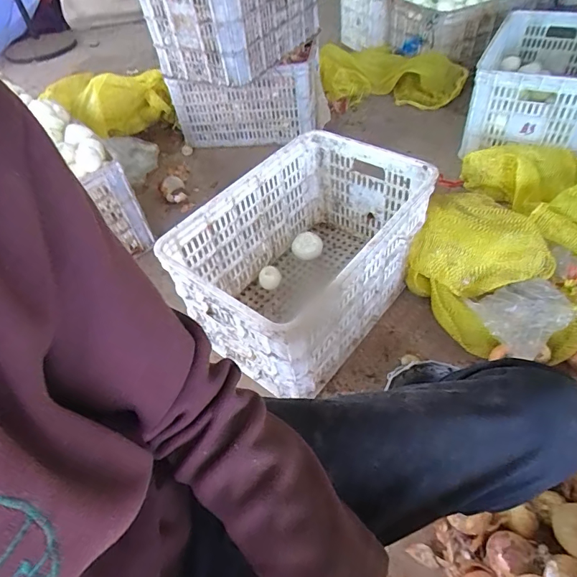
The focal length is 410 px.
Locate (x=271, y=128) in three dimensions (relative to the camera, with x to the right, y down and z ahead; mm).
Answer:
(-58, -553, 1429)

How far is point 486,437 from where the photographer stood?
1.060ft

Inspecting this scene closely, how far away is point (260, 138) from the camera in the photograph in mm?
1460

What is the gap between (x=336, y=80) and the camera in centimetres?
152.3

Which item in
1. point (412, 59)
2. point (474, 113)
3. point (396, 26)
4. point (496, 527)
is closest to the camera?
point (496, 527)

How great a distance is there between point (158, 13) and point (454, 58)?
0.940 metres

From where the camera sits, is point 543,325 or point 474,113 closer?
point 543,325

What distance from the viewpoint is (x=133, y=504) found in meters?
0.220

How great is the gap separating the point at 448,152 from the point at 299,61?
543 millimetres

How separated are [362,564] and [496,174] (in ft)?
3.177

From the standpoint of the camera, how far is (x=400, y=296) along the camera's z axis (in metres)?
0.967

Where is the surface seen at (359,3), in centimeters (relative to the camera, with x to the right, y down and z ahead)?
(28.2, -113.6, 164.9)

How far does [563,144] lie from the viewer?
1.078 meters

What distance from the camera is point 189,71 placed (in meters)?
1.270

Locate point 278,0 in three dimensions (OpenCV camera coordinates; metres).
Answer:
(-0.031, -0.862, 1.239)

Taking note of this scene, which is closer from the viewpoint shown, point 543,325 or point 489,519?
point 489,519

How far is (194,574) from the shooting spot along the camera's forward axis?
0.971 feet

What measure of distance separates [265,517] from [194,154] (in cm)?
144.0

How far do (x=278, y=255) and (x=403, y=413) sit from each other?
0.786m

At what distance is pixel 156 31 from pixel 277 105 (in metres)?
0.417

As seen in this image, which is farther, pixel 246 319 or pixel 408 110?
pixel 408 110

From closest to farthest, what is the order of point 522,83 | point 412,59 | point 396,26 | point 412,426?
point 412,426, point 522,83, point 412,59, point 396,26

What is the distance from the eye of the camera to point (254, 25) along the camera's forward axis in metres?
1.196
